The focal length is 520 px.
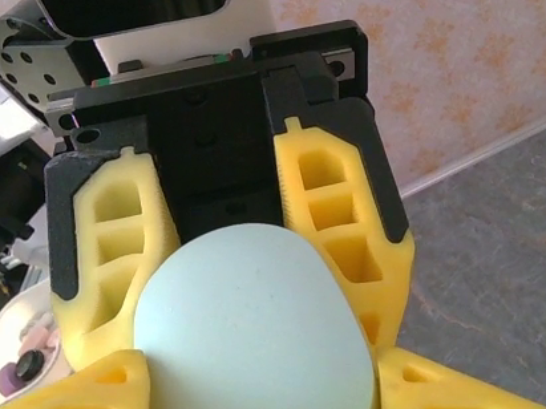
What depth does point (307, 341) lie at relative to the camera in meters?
0.09

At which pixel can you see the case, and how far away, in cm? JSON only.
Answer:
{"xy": [254, 360], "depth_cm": 8.7}

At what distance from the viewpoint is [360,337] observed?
8.8cm

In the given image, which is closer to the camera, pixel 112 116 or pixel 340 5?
pixel 112 116

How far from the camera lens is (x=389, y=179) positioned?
12.4 centimetres

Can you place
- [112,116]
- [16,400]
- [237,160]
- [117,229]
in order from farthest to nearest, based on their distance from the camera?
[237,160] > [112,116] > [117,229] > [16,400]

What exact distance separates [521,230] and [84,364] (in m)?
0.58

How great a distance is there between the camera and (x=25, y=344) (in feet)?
2.74

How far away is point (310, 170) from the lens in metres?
0.13

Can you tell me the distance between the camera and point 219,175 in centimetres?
16.6

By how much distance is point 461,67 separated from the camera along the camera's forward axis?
0.72 meters

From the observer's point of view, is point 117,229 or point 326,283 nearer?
point 326,283

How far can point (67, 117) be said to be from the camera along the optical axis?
0.472ft

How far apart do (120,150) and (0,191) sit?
34.8cm

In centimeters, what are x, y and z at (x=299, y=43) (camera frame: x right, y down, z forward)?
(0.9, -5.4, 17.1)

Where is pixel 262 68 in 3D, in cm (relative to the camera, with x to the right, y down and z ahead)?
(-0.3, -3.9, 14.8)

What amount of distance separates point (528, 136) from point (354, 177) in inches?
26.22

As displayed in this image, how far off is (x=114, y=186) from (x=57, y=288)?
0.089ft
